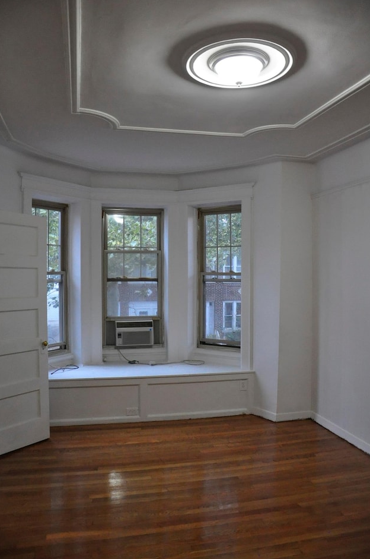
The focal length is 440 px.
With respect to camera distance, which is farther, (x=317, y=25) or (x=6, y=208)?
(x=6, y=208)

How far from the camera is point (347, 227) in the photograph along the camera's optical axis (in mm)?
4408

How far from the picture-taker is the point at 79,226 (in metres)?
5.40

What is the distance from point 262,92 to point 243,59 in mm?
507

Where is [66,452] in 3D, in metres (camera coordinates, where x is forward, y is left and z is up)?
(4.12, 1.11, -1.62)

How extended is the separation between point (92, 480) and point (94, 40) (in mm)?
3148

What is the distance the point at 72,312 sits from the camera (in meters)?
5.56

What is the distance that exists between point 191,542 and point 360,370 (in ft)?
7.59

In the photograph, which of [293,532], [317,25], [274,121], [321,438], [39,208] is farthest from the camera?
[39,208]

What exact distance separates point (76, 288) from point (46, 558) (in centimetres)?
332

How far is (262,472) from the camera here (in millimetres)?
3698

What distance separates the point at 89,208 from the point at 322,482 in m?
3.89

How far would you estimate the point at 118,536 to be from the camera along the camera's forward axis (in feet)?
9.14

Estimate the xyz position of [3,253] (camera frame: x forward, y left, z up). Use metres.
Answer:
(4.12, 1.69, 0.24)

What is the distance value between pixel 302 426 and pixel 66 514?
2.70m

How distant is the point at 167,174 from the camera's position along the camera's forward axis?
5.62 metres

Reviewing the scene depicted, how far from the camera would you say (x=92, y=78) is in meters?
2.87

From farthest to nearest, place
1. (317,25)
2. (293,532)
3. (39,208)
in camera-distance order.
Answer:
(39,208), (293,532), (317,25)

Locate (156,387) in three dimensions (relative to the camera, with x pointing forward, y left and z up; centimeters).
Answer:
(496, 32, -121)

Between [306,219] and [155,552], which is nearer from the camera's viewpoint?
[155,552]

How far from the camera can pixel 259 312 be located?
513 cm

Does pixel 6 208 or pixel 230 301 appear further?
pixel 230 301

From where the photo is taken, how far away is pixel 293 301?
16.2 ft
